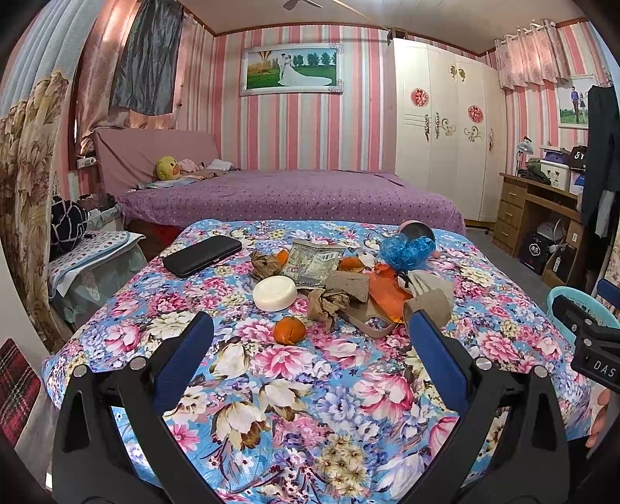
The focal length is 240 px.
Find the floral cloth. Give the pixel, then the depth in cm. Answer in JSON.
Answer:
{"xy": [310, 368], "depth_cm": 20.9}

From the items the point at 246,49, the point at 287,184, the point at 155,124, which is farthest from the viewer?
the point at 246,49

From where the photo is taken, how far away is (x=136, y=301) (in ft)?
0.908

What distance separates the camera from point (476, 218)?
2419mm

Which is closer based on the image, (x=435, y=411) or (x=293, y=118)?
(x=435, y=411)

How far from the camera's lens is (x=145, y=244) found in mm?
1238

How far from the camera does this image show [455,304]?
1.006 ft

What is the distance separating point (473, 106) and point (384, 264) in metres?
2.902

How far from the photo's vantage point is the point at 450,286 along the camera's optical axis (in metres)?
0.321

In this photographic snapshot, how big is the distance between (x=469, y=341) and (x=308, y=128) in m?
3.041

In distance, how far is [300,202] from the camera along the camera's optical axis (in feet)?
3.708

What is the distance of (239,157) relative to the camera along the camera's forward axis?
2.973 m

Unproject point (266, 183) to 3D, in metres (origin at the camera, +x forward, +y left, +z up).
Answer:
(1.520, 0.282, 0.414)

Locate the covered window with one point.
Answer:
[143, 58]

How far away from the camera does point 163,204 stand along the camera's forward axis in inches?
46.17

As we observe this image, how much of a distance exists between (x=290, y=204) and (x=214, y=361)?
0.970 m

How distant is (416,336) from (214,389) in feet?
0.591

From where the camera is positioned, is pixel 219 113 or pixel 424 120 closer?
pixel 424 120

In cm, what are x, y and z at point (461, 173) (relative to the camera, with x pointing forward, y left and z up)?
(226.0, -173.6, 84.0)
